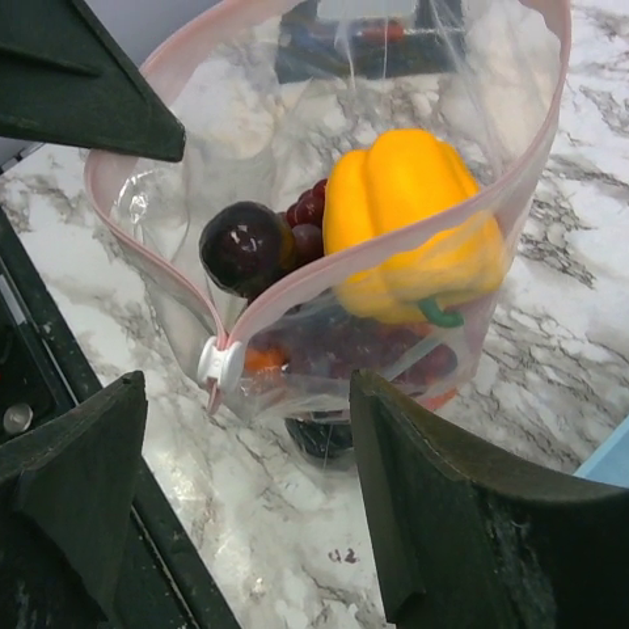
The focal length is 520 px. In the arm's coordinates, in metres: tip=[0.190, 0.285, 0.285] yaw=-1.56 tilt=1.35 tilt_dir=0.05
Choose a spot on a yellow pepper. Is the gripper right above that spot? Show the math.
Yellow pepper: pixel (387, 186)
Spot straight below the gripper: (249, 385)
Gap right in the picture ≈ 0.049 m
Gap up in the picture ≈ 0.094 m
Picture right, in the arm's axes = (cos(yaw), sin(yaw)) = (cos(-1.56), sin(-1.56)) = (0.011, -1.000)
Picture up, in the arm's axes = (-sin(yaw), cos(yaw)) = (1.000, 0.011)
Move = gap right · picture right + gap up · picture up = 0.049 · (0.011, -1.000) + 0.094 · (1.000, 0.011) = (0.095, -0.048) m
New position = tip + move = (0.190, 0.285) + (0.095, -0.048) = (0.285, 0.237) m
Distance to move = √(0.095² + (-0.048)²) = 0.106 m
Lined up (within 0.02 m)? 0.106 ≥ 0.02, so no
